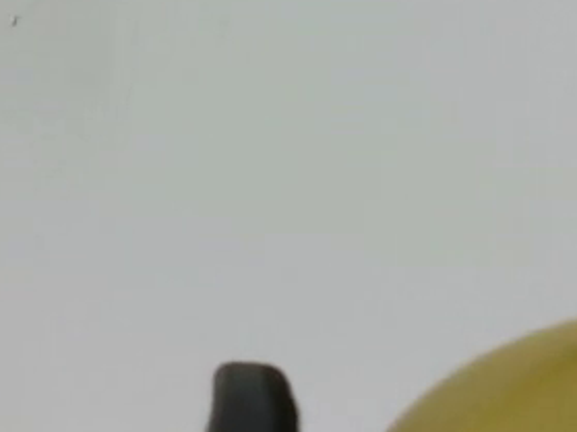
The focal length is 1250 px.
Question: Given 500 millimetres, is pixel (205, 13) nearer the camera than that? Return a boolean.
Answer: False

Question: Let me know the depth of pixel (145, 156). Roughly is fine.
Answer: It's roughly 794 millimetres from the lens.

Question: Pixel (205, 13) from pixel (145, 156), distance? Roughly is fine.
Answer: It comes to 112 millimetres.

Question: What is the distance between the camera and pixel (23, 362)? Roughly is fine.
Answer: It's 922 millimetres away.

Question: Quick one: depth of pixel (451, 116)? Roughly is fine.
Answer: About 781 millimetres.

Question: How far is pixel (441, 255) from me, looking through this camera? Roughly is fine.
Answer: Depth: 845 millimetres.

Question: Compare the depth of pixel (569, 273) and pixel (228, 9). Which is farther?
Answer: Pixel (569, 273) is the more distant one.

